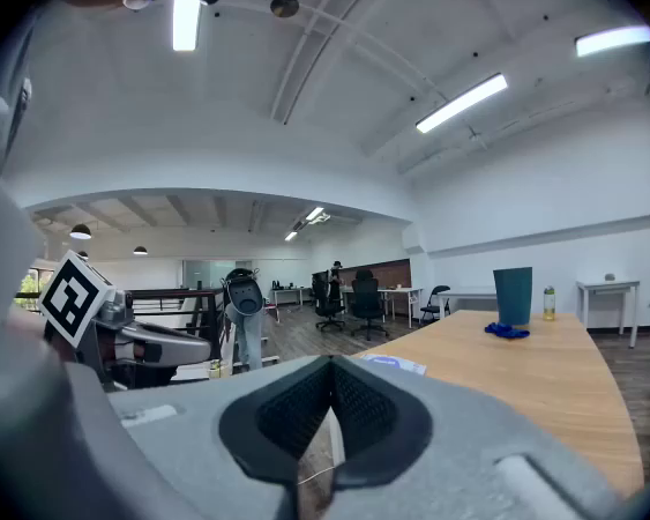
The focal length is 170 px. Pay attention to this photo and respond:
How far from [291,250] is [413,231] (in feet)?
14.645

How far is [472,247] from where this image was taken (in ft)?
8.083

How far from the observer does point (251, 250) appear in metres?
6.466

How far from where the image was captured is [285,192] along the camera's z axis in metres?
2.139

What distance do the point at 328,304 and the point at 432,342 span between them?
2868mm

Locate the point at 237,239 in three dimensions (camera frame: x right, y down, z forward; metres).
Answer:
(-3.360, -0.790, 6.297)

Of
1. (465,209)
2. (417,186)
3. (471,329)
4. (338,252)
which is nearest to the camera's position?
(471,329)

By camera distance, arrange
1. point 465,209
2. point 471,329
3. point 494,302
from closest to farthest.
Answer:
point 471,329
point 494,302
point 465,209

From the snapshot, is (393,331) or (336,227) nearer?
(393,331)

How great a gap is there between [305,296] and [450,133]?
6181 millimetres

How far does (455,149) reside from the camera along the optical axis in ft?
7.507

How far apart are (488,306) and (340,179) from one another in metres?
3.248

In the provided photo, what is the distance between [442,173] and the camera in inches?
110.90

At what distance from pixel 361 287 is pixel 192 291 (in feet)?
8.648

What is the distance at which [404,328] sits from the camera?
9.742 feet

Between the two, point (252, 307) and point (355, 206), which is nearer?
point (252, 307)

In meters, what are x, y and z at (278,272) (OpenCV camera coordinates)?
(-1.724, 0.446, 6.369)

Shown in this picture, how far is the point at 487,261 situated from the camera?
222.2 cm

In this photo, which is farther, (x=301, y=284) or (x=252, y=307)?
(x=301, y=284)

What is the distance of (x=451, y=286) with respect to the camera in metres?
2.805

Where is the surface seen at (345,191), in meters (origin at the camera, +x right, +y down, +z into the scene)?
(0.315, -1.068, 2.590)

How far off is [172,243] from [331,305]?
6.104 metres

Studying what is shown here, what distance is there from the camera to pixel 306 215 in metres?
4.816
